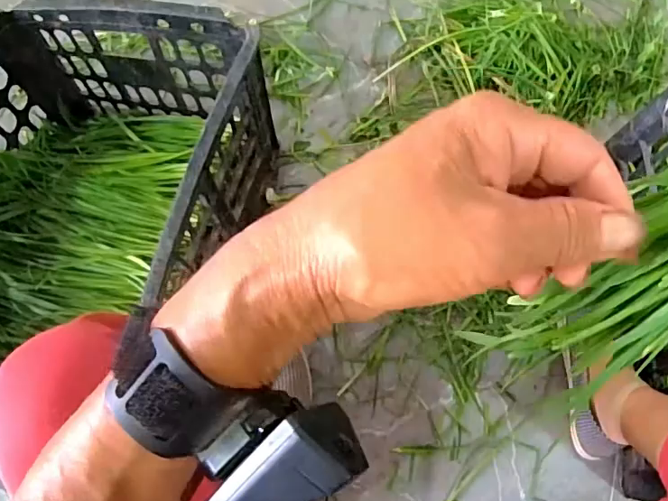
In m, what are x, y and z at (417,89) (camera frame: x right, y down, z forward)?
(0.105, -0.223, 0.736)

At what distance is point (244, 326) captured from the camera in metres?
0.169

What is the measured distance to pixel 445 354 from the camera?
2.096 ft

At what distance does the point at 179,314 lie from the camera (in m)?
0.177

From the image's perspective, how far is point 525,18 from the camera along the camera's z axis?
0.738 m

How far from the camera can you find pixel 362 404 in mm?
629

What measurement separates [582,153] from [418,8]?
69.9 cm

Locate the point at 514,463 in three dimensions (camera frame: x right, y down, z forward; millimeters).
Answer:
(214, 255, 608)

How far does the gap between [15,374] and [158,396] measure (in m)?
0.141

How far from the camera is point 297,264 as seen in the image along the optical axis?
0.162m

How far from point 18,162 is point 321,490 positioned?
0.613 metres

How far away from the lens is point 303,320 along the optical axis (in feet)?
0.574

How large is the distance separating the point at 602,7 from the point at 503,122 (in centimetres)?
83.2

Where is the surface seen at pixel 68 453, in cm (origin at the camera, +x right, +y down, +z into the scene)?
(-10.2, 6.7, 17.9)

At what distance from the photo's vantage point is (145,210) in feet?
1.999

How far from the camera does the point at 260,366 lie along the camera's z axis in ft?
0.602
